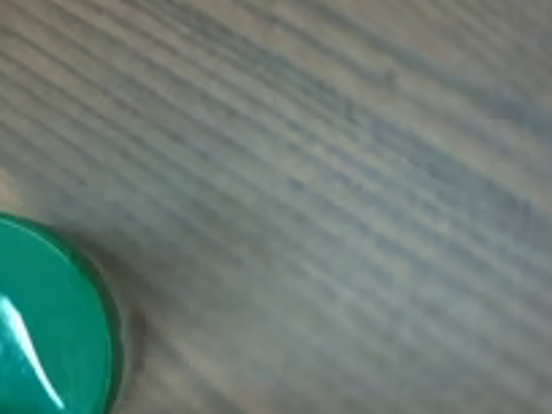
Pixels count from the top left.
- depth of the spot at 155,369 (millimetres): 269
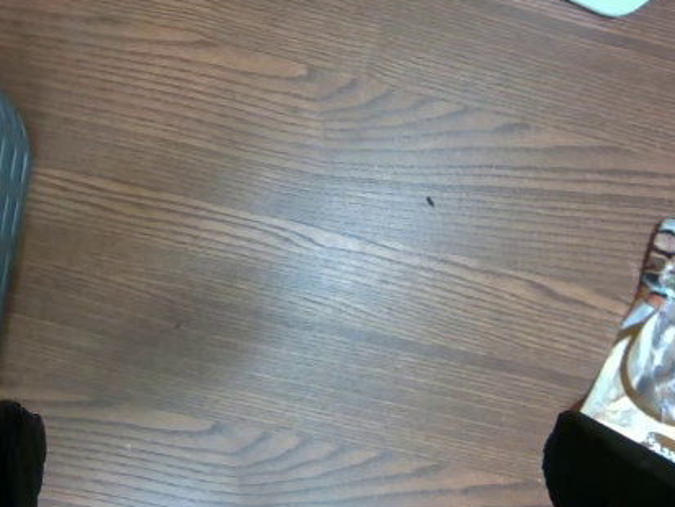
- depth of the spot at 638,58 (millimetres): 459
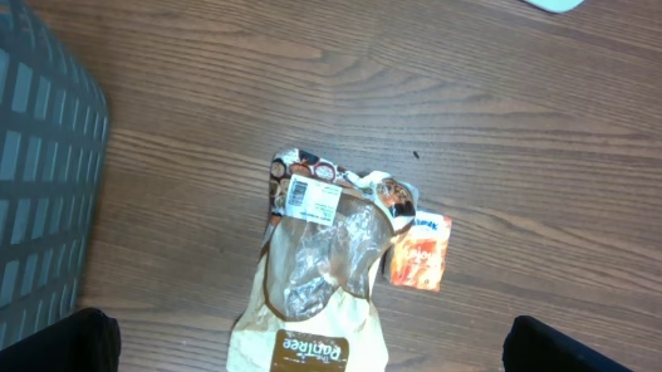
- depth of the spot at 54,351 (millimetres): 73
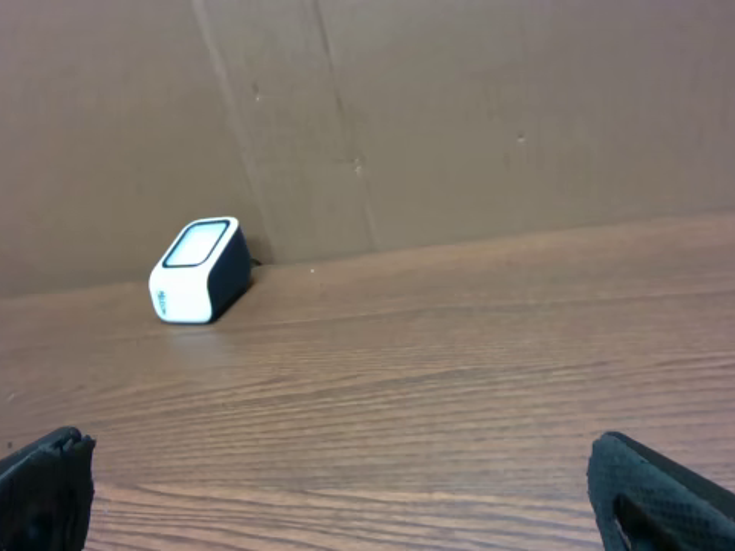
- depth of the spot at 314,496 (millimetres): 321
